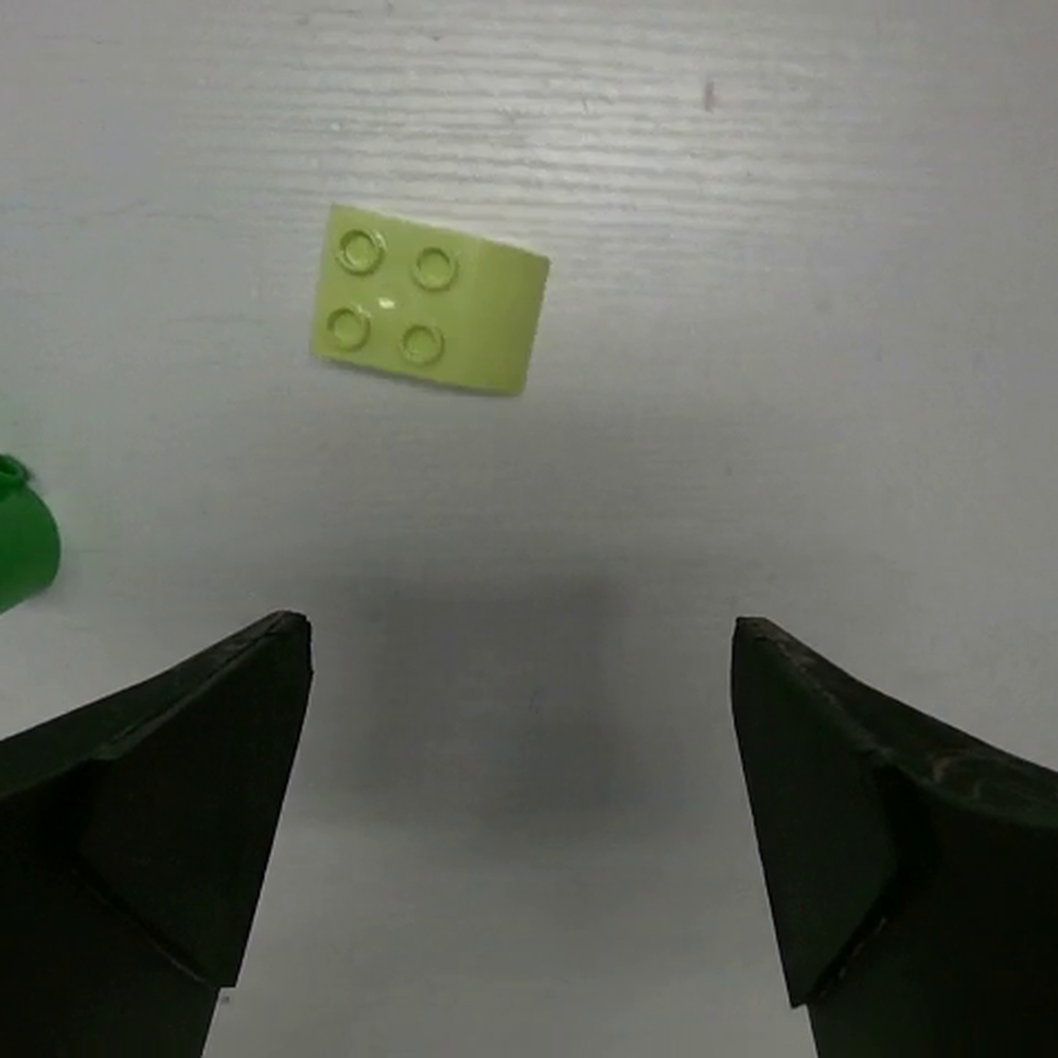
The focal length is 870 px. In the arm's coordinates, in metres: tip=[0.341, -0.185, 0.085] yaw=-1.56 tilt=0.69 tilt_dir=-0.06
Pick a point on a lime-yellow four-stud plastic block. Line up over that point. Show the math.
Lime-yellow four-stud plastic block: pixel (424, 303)
Spot straight below the gripper: (513, 549)
Error right in the picture ≈ -0.018 m
Error up in the picture ≈ 0.059 m
Picture right, in the arm's axes = (cos(yaw), sin(yaw)) = (cos(-1.56), sin(-1.56)) = (0.011, -1.000)
Picture up, in the arm's axes = (-sin(yaw), cos(yaw)) = (1.000, 0.011)
Move = error right · picture right + error up · picture up = -0.018 · (0.011, -1.000) + 0.059 · (1.000, 0.011) = (0.059, 0.019) m
New position = tip + move = (0.341, -0.185) + (0.059, 0.019) = (0.400, -0.166) m
Length of the move = √(0.059² + 0.019²) = 0.062 m
Lined up before the move (within 0.02 m)? 0.062 ≥ 0.02, so no
